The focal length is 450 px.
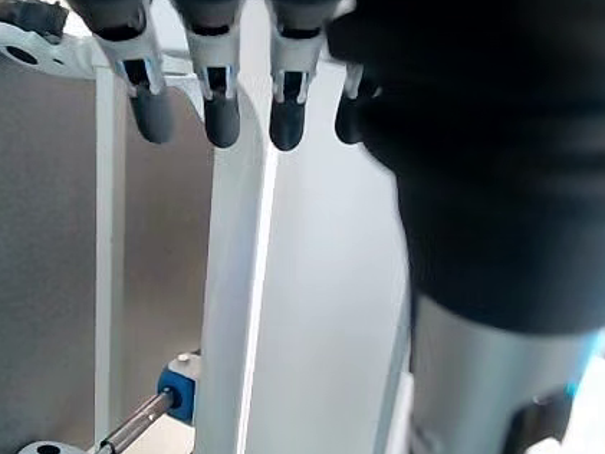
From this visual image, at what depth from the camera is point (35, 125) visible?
2.222 ft

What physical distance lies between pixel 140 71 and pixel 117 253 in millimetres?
546

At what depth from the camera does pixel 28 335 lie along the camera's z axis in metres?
0.716

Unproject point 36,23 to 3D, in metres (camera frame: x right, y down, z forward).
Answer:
(-0.323, -0.245, 0.555)

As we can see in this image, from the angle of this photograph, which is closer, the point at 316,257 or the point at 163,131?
the point at 163,131

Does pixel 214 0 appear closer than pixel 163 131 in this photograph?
Yes

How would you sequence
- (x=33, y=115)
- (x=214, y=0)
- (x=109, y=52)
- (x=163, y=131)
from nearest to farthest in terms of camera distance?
1. (x=214, y=0)
2. (x=109, y=52)
3. (x=163, y=131)
4. (x=33, y=115)

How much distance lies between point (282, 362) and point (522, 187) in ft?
1.065

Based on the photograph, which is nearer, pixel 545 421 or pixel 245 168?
pixel 545 421

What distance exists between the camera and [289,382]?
35.6 centimetres

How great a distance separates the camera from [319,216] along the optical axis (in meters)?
0.338

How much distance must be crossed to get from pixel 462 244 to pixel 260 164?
293mm

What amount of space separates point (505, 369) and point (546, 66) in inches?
1.57

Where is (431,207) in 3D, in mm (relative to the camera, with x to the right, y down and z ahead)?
(18, -2, 64)

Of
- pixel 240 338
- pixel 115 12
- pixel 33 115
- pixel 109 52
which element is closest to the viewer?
pixel 115 12

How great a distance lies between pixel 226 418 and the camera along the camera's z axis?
0.382 metres

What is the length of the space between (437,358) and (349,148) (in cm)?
26.8

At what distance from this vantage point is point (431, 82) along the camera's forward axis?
59 millimetres

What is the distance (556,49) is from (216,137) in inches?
6.04

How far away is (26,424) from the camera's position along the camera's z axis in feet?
2.420

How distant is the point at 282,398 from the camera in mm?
359

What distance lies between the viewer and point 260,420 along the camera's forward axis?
366 mm

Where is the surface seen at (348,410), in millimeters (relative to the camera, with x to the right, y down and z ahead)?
(37, 145, 343)
